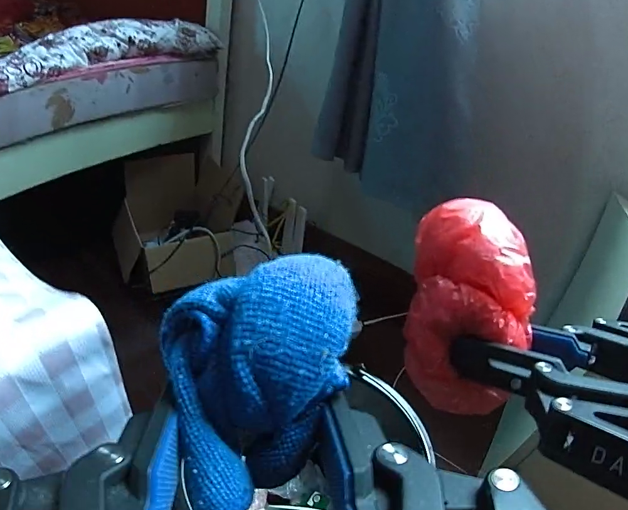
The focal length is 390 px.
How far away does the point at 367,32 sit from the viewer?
0.562 metres

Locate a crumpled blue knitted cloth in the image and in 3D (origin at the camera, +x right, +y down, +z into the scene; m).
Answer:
[262,359], at (-0.012, 0.025, 0.090)

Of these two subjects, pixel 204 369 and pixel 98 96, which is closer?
pixel 204 369

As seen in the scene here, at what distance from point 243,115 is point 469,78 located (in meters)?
0.613

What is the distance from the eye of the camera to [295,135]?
35.48 inches

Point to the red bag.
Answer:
(469, 296)

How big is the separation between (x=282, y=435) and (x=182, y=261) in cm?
72.5

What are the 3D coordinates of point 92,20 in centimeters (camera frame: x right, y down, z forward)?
(-76.6, -90.1, 106.1)

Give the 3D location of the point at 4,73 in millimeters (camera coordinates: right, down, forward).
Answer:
(-510, -336, 450)

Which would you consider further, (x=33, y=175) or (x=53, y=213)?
(x=53, y=213)

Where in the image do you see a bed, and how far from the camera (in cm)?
(61,70), 55.1 cm

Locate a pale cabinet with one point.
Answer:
[626,258]

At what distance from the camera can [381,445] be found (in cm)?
8.1

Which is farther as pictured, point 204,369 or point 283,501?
point 283,501

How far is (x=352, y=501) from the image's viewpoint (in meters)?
0.068

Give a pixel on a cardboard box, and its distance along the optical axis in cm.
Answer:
(168, 246), 74.8 cm

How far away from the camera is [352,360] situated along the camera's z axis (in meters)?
0.726

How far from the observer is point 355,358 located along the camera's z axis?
0.731 m

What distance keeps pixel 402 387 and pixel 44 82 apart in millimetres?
882

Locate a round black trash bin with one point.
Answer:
(413, 428)

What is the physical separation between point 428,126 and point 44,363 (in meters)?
0.561

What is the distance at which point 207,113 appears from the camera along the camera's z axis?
3.043 feet

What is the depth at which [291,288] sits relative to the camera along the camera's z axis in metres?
0.099
